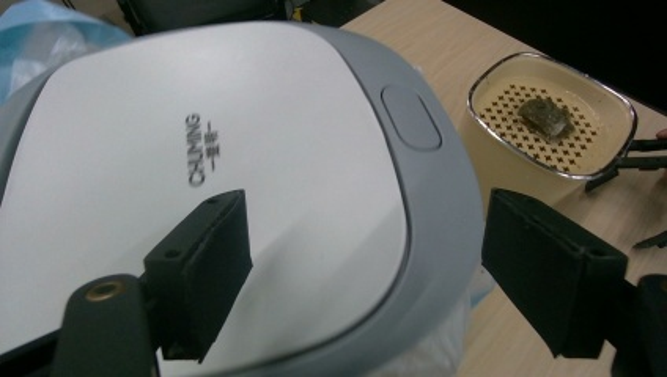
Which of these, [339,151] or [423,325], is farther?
[339,151]

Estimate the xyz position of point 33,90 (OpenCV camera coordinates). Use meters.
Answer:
(-0.137, -0.045, 0.154)

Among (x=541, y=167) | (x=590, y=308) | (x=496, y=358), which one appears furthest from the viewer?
(x=496, y=358)

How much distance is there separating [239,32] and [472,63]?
1.548 ft

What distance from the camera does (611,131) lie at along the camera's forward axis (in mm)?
335

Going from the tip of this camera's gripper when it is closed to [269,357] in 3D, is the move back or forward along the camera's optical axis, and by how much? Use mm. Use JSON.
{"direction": "back", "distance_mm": 29}

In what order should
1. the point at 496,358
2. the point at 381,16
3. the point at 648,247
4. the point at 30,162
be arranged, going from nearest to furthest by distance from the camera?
the point at 30,162, the point at 496,358, the point at 648,247, the point at 381,16

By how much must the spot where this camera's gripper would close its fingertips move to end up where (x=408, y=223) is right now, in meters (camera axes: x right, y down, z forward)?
(0.019, 0.006, 0.015)

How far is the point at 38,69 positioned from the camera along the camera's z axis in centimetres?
17.2

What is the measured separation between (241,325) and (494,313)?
0.344m

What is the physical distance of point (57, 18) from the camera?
0.575 feet

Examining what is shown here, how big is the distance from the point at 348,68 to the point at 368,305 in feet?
0.375

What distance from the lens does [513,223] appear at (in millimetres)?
88

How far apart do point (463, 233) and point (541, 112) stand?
0.286 metres

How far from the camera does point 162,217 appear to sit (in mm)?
92

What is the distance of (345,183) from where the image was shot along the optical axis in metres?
0.134

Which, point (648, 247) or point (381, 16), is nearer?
point (648, 247)

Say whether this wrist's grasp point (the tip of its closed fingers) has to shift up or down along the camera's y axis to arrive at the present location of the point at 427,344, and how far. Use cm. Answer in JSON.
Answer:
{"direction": "down", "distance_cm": 4.9}

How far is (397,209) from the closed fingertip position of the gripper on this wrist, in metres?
0.021

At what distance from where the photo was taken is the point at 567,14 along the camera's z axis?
23.78 inches

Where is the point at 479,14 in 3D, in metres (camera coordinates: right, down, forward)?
(0.292, -0.351, 0.683)

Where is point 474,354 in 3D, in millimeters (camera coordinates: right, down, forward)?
(138, 163, 333)

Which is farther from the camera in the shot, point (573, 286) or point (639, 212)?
point (639, 212)

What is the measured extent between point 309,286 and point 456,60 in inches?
21.66

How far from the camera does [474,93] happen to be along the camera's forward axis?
0.337 meters

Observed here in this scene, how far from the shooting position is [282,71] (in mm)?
167

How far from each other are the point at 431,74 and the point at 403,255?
1.566 feet
